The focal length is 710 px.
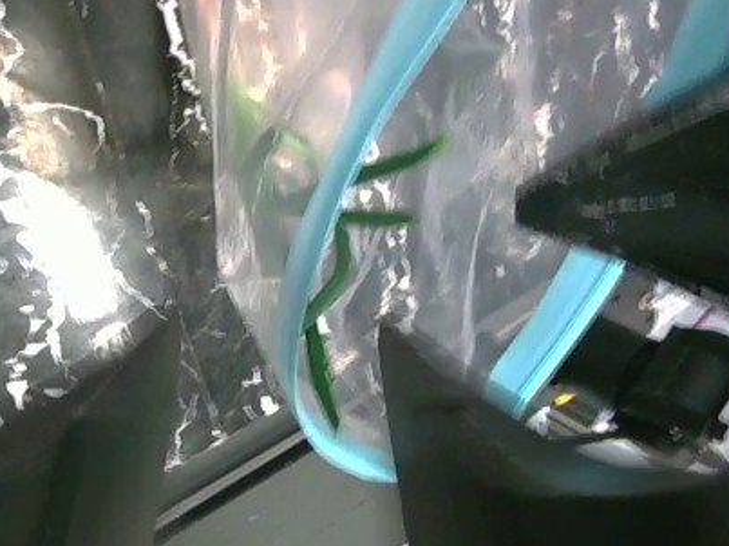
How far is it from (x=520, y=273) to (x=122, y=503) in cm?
44.7

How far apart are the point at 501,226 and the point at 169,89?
0.835 feet

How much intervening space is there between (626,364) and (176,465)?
12.14 inches

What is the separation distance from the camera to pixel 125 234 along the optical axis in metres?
0.33

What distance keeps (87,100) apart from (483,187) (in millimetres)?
262

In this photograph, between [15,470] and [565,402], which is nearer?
[15,470]

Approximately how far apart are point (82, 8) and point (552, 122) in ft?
1.05

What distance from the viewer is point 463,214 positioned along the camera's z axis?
466mm

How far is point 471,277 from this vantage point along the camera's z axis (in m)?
0.49

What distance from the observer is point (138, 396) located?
0.333 feet

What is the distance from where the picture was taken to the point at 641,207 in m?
0.16

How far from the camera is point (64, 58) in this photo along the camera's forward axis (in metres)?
0.29

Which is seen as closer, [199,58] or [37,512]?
[37,512]

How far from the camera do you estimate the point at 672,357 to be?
0.48 meters

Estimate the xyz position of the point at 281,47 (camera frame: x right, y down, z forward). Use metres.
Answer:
(-0.042, -0.115, 0.351)

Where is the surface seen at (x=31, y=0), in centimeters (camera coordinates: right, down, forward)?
(-14.0, -11.5, 27.9)

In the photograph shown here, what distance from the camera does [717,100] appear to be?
140mm

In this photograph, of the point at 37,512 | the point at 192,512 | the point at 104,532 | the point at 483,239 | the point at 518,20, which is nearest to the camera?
the point at 37,512

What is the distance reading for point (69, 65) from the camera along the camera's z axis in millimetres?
296

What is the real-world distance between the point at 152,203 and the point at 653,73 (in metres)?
0.39

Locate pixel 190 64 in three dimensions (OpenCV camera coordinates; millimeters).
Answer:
(-84, -101, 328)

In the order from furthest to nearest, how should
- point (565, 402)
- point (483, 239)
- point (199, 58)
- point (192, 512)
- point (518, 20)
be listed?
1. point (565, 402)
2. point (483, 239)
3. point (518, 20)
4. point (192, 512)
5. point (199, 58)

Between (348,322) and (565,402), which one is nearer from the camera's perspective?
(348,322)
